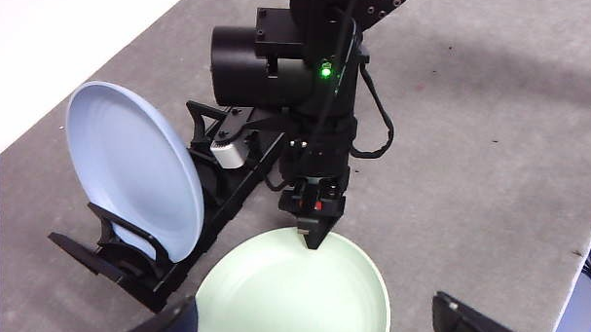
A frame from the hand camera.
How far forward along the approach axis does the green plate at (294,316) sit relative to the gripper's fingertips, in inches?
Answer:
10.6
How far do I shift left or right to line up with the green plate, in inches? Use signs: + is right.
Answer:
-0.9
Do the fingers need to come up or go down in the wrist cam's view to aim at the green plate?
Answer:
down
